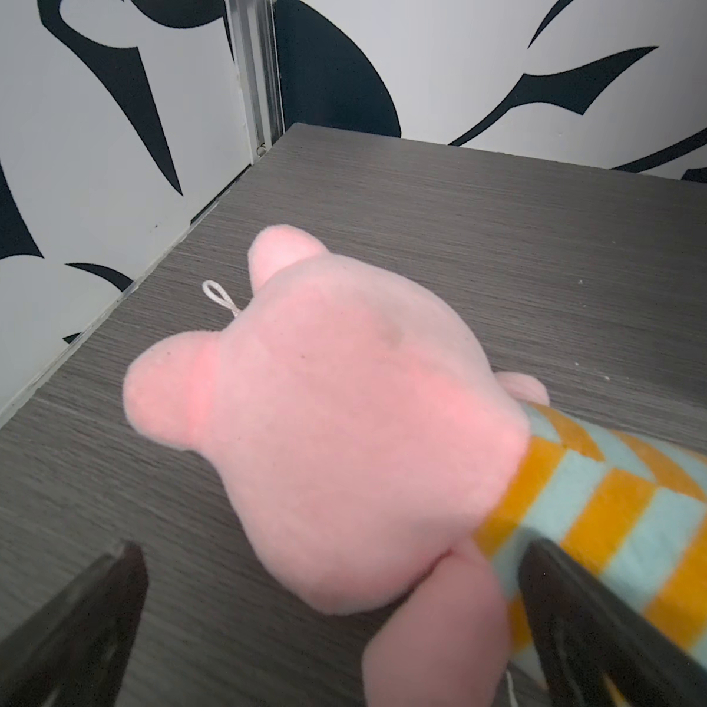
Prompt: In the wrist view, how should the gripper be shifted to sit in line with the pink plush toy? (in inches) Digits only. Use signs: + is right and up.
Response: (0.7, 0.7)

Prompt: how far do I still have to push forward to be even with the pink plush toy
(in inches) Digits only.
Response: 0.5

